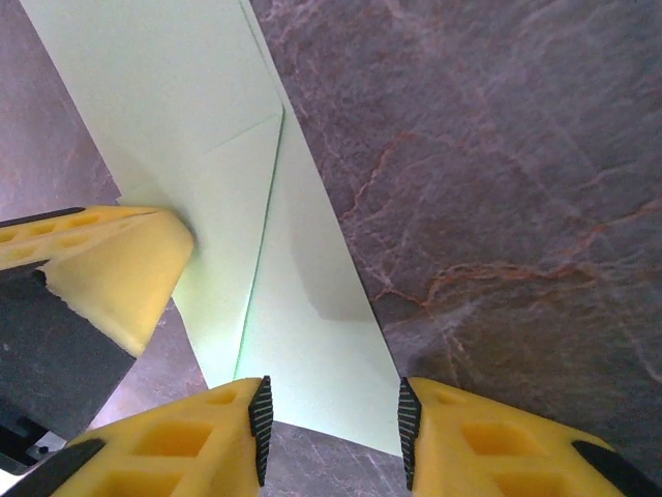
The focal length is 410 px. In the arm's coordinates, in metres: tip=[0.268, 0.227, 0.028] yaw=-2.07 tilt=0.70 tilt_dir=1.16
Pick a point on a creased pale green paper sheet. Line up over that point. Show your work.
Creased pale green paper sheet: pixel (173, 83)
Where the gripper would land: (368, 366)
Offset right in the image ≈ -0.064 m
Offset up in the image ≈ 0.062 m
Image right, in the arm's axes = (cos(yaw), sin(yaw)) = (cos(-2.07), sin(-2.07)) = (-0.479, -0.878)
Image up, in the arm's axes = (-sin(yaw), cos(yaw)) = (0.878, -0.479)
Move = offset right × image right + offset up × image up = -0.064 × (-0.479, -0.878) + 0.062 × (0.878, -0.479) = (0.085, 0.026) m
New position = tip + move = (0.268, 0.227) + (0.085, 0.026) = (0.353, 0.253) m
Distance to move = √(0.085² + 0.026²) = 0.089 m
Lined up before moving (within 0.02 m)? 0.089 ≥ 0.02, so no
